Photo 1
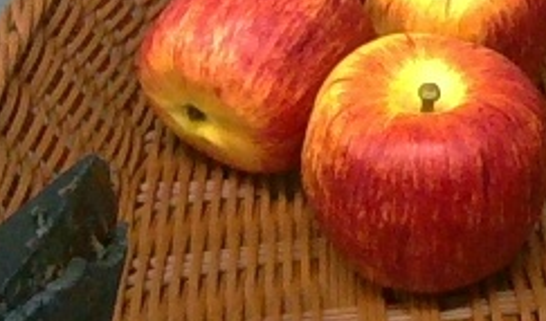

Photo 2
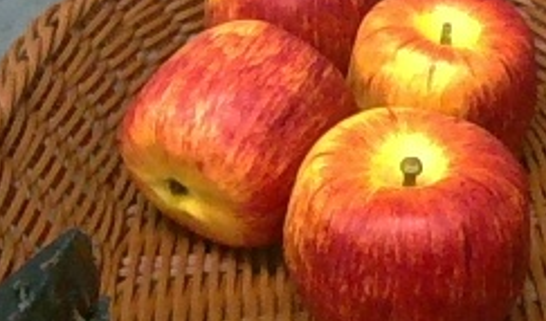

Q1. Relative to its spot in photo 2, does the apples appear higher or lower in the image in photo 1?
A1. higher

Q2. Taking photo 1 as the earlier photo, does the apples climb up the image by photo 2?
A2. no

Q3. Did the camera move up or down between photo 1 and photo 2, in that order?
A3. up

